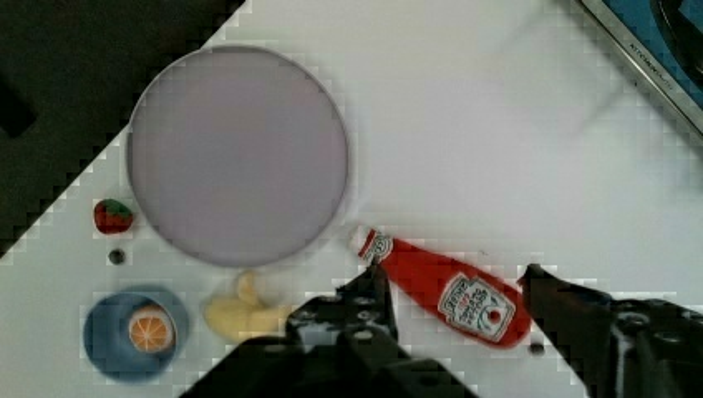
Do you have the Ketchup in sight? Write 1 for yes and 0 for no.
1

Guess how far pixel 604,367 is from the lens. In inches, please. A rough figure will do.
5 inches

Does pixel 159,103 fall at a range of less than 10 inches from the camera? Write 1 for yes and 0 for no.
0

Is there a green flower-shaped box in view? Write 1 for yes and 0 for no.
0

